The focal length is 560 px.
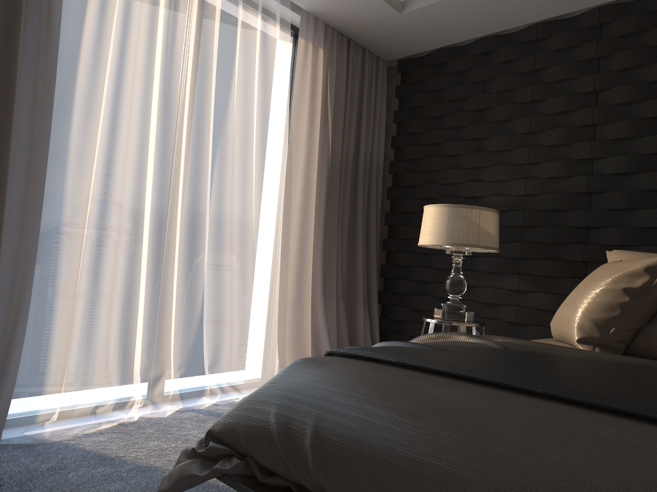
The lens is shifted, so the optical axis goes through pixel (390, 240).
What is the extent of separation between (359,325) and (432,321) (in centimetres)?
104

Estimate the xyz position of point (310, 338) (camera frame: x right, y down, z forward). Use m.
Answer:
(-0.53, 0.64, 3.70)

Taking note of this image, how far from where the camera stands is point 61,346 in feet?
8.19

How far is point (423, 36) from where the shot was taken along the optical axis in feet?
12.9

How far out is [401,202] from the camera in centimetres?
422

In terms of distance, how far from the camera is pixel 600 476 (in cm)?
96

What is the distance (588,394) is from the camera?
3.97 ft

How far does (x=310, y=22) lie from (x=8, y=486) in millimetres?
3013

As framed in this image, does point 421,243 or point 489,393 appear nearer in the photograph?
point 489,393

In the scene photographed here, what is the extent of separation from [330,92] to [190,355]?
6.41ft

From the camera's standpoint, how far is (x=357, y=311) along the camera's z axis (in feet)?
13.2

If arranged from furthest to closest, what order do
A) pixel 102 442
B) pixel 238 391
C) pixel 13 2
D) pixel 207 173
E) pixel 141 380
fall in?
pixel 238 391
pixel 207 173
pixel 141 380
pixel 102 442
pixel 13 2

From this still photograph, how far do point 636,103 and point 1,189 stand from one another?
121 inches

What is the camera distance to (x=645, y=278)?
6.46 ft

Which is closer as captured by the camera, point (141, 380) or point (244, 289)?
point (141, 380)

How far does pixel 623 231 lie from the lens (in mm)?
3064

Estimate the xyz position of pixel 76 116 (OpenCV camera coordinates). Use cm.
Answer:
(-142, -56, 255)

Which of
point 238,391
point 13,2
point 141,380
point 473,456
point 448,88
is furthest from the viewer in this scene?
point 448,88

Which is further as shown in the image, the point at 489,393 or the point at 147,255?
the point at 147,255

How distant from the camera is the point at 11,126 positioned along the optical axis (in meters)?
2.20

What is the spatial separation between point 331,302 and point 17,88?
86.2 inches

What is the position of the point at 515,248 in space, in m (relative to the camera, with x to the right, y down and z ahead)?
(0.78, 0.05, 3.52)

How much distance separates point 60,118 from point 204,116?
75 centimetres
